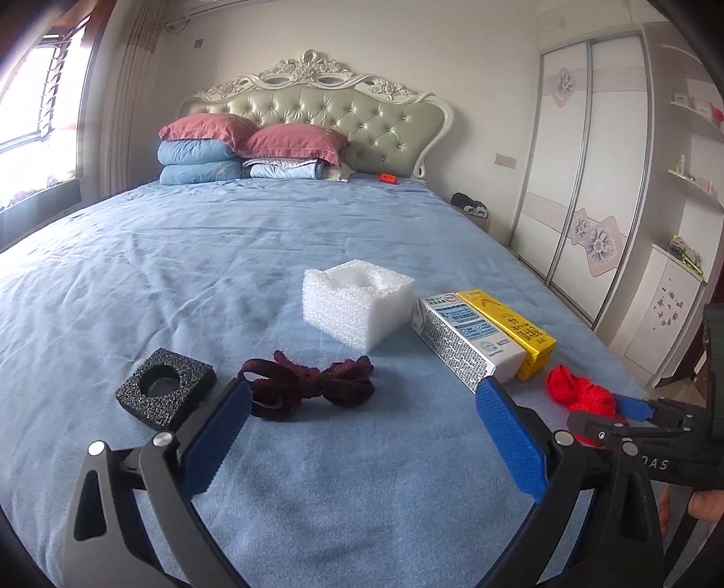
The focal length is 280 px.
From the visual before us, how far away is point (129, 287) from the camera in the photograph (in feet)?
0.968

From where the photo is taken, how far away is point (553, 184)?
153.8cm

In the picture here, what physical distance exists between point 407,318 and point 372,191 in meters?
1.029

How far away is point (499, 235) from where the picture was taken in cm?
216.0

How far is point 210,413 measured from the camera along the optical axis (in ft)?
0.257

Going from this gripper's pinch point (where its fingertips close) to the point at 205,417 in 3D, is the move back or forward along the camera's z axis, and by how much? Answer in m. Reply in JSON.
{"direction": "back", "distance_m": 0.055}

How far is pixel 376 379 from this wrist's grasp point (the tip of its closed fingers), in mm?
99

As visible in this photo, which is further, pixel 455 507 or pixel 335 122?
pixel 335 122

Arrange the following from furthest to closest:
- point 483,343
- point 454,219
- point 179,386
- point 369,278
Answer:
point 454,219 → point 369,278 → point 483,343 → point 179,386

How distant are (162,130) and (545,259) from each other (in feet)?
9.017

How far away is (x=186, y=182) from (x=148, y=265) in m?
1.322

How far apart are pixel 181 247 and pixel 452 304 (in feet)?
1.566

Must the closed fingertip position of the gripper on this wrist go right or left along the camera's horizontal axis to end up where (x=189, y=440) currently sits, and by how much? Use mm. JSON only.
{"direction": "left", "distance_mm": 52}

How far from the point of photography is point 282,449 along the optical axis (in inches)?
6.21

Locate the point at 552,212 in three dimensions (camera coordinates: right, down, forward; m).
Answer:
(1.344, -0.647, 1.579)

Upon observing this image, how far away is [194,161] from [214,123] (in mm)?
258

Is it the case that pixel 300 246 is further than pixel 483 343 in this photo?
Yes

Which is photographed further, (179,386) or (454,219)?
(454,219)

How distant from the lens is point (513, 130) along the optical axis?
5.523ft

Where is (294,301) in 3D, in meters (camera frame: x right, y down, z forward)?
(-0.081, -0.001, 0.320)

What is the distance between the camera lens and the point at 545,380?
23.7 centimetres

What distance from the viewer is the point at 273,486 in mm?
133

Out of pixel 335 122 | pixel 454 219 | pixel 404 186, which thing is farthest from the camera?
pixel 335 122

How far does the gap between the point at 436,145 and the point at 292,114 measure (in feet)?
3.537

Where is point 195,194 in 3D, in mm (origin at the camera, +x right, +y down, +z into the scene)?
(-681, -439, 918)

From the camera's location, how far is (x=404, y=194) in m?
1.229

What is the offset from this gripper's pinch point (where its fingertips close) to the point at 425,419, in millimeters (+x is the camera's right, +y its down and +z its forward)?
(46, 52, 61)
